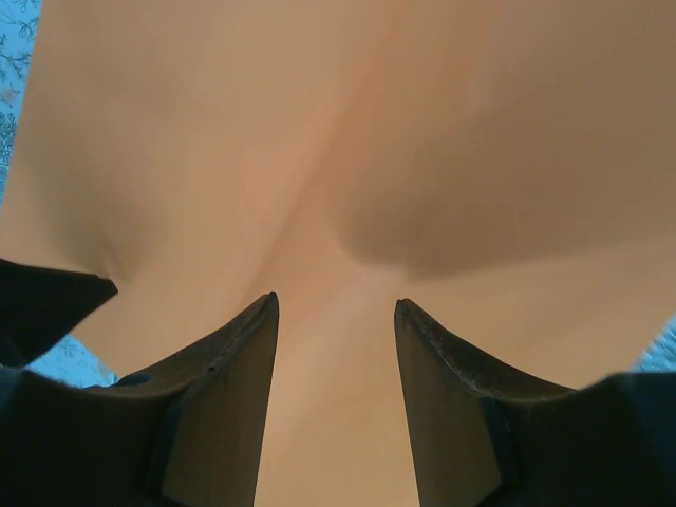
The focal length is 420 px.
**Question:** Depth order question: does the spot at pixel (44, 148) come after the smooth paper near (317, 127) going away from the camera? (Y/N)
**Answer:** Y

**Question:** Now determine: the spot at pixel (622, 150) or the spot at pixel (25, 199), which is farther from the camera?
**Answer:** the spot at pixel (25, 199)

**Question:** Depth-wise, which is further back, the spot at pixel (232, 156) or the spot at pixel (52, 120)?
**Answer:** the spot at pixel (52, 120)

